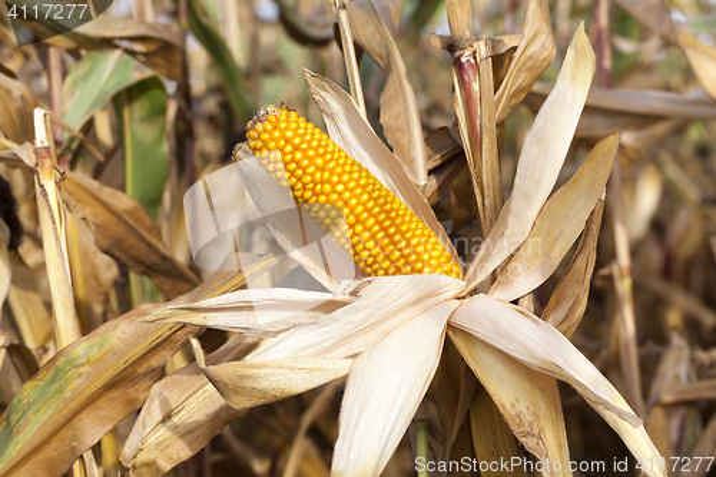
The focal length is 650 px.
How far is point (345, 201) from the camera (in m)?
0.40
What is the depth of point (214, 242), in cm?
46.0
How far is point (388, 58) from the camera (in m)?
0.47
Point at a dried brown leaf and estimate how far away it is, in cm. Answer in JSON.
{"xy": [557, 225], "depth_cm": 40.0}
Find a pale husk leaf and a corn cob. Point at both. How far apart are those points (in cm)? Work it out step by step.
Pale husk leaf: pixel (540, 158), depth ≈ 40.9 cm
Corn cob: pixel (350, 194), depth ≈ 40.1 cm
Offset in the image plane ≈ 12.2 cm
Depth offset = 40.9 − 40.1 = 0.8 cm
Total distance = √(offset in the image plane² + depth offset²) = √(12.2² + 0.8²) = 12.2 cm
